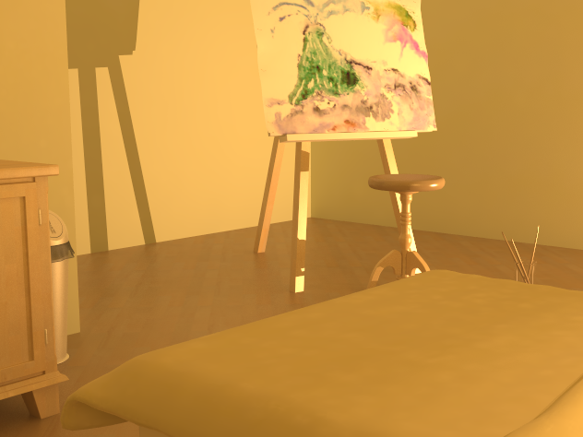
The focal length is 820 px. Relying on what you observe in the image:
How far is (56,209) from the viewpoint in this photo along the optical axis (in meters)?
3.10

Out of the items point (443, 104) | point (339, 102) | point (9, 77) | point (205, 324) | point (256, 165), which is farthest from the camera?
point (256, 165)

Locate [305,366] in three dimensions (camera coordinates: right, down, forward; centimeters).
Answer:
(3, 26, 146)

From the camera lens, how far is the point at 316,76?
3.94m

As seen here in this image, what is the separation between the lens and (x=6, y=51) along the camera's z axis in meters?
2.89

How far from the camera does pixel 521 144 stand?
510 cm

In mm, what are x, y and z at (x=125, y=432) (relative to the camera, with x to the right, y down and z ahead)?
(-450, 584, 2239)

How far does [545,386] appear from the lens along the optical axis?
52.7 inches

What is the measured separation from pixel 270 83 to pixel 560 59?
2.05 metres

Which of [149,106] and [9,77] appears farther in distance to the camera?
[149,106]

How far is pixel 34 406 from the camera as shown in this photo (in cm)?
234

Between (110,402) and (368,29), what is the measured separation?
10.0 feet

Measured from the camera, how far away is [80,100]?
475 centimetres

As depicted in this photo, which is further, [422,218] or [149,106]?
[422,218]

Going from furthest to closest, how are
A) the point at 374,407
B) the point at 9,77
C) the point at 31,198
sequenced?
the point at 9,77 → the point at 31,198 → the point at 374,407

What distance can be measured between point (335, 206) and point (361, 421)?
4.99m

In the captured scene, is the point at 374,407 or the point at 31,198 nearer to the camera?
the point at 374,407

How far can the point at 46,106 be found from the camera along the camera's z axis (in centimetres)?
303

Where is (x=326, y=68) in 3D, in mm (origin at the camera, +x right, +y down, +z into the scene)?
(169, -728, 3977)

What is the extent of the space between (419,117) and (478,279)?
2239 millimetres

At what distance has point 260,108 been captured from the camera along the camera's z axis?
19.1 feet

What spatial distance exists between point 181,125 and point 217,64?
52cm

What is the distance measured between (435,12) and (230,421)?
4.57 meters
